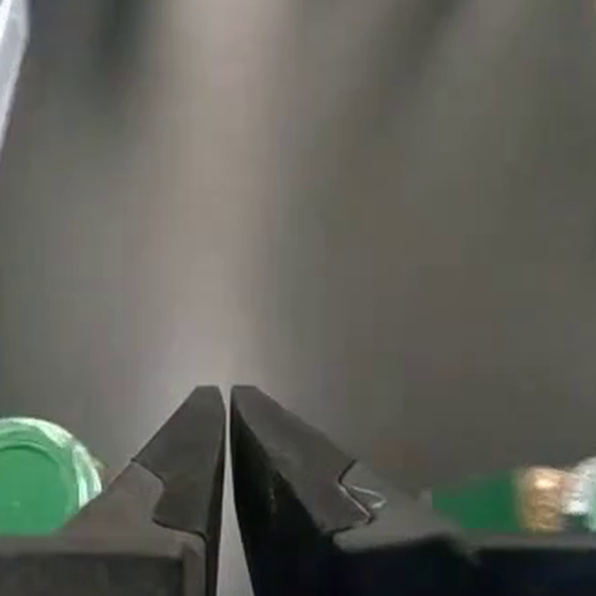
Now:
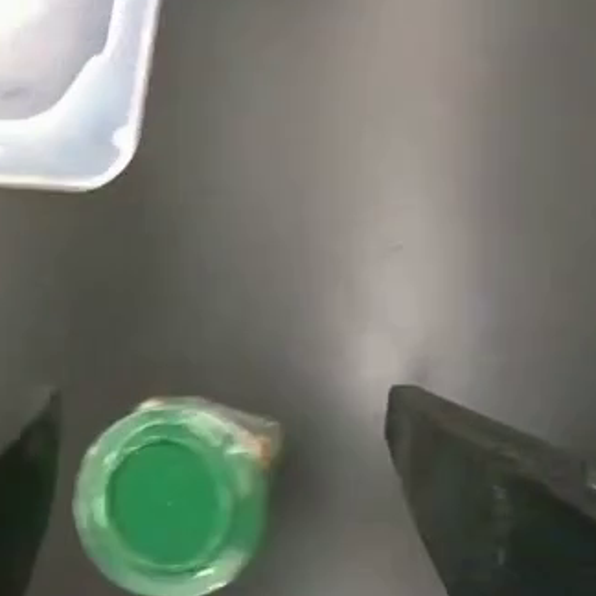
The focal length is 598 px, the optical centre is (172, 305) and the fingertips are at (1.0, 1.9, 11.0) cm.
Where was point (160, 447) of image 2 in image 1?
[14, 451]
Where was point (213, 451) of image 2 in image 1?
[63, 452]
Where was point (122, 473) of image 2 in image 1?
out of view
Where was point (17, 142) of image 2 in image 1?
out of view
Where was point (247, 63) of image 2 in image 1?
[83, 176]
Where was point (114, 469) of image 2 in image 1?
out of view
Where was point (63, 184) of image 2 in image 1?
out of view
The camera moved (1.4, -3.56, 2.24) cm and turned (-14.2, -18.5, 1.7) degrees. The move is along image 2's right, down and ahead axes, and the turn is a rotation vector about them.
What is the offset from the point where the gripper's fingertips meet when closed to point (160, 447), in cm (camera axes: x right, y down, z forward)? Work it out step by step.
Same point in image 1: (14, 451)
Lens distortion: small
Without the rotation = (14, 451) rotated by (14.2, 18.5, -1.7) degrees = (215, 298)
Disparity in y = 298 − 447 = -149 px
Pixels from centre = 298 − 305 = -7 px
Depth = (focal length × move down − pixels from centre × move ahead) ÷ disparity = (598 × (-3.56) − (-7) × 2.24) ÷ (-149) = (-2128.88 − (-15.68)) ÷ (-149) = -2113.2 ÷ (-149) = 14.2 cm
Right of the camera = (x − centre x) × depth ÷ focal length = (160 − 172) × 14.2 ÷ 598 = -0.3 cm
Down from the camera = (y − centre y) × depth ÷ focal length = (447 − 305) × 14.2 ÷ 598 = 3.4 cm
Offset = (right, down, depth) − fingertips = (-0.3, 3.4, 14.2) − (1.0, 1.9, 11.0) = (-1.3, 1.5, 3.2) cm
Is that point where the fingertips would close? no
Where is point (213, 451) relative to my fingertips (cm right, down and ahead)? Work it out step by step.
Same point in image 1: (63, 452)
Lens distortion: small
Without the rotation = (63, 452) rotated by (14.2, 18.5, -1.7) degrees = (261, 300)
Disparity in y = 300 − 451 = -151 px
Pixels from centre = 300 − 305 = -5 px
Depth = (focal length × move down − pixels from centre × move ahead) ÷ disparity = (598 × (-3.56) − (-5) × 2.24) ÷ (-151) = (-2128.88 − (-11.2)) ÷ (-151) = -2117.68 ÷ (-151) = 14.0 cm
Right of the camera = (x − centre x) × depth ÷ focal length = (213 − 172) × 14.0 ÷ 598 = 1.0 cm
Down from the camera = (y − centre y) × depth ÷ focal length = (451 − 305) × 14.0 ÷ 598 = 3.4 cm
Offset = (right, down, depth) − fingertips = (1.0, 3.4, 14.0) − (1.0, 1.9, 11.0) = (0.0, 1.5, 3.0) cm
Is that point where the fingertips would close? no
